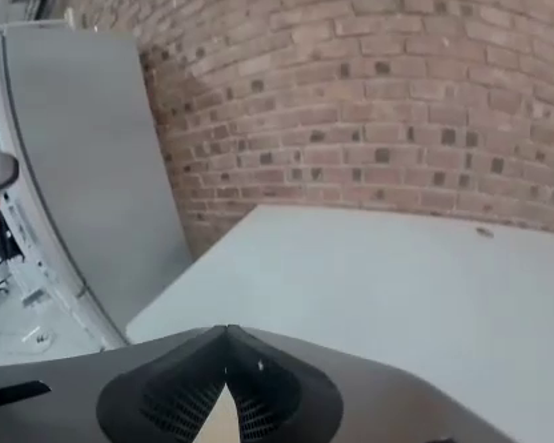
Which is further into the scene, the spot at pixel x=165, y=119 or the empty desk @ x=390, y=278? Answer in a sentence.
=> The spot at pixel x=165, y=119 is the more distant one.
Which is further into the scene, the spot at pixel x=105, y=125 or the spot at pixel x=352, y=272? Answer in a sentence.
=> The spot at pixel x=105, y=125 is the more distant one.
Which is further into the scene, the spot at pixel x=304, y=176 or the spot at pixel x=168, y=284? Answer in a sentence.
=> The spot at pixel x=168, y=284 is the more distant one.
Which is further into the scene, the spot at pixel x=197, y=222 or the spot at pixel x=147, y=158? Answer in a sentence.
=> The spot at pixel x=197, y=222 is the more distant one.
